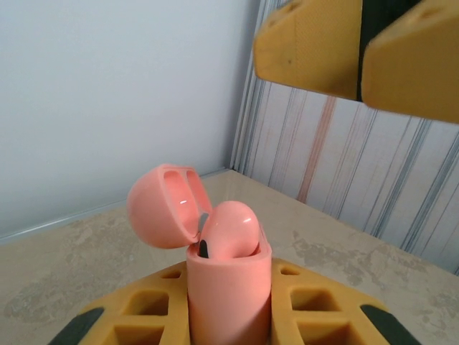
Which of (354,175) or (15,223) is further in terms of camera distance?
(354,175)

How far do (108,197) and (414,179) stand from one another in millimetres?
759

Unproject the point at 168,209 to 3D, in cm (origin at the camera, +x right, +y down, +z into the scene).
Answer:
(-1.3, 0.8, 6.1)

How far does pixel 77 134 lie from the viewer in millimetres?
593

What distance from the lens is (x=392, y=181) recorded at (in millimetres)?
699

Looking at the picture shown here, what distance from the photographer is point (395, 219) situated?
2.323ft

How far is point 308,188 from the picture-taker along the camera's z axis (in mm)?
846

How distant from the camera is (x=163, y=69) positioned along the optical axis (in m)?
0.692

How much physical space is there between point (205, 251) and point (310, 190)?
0.819m

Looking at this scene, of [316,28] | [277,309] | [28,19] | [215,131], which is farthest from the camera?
[215,131]

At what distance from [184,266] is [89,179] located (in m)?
0.653

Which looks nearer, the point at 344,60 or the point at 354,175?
the point at 344,60

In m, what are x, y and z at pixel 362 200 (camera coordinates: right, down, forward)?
(0.368, 0.082, 0.754)

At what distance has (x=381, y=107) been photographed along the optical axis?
72 millimetres

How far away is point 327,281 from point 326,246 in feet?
1.943

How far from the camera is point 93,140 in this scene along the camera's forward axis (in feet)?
2.050

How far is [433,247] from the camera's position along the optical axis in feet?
2.193
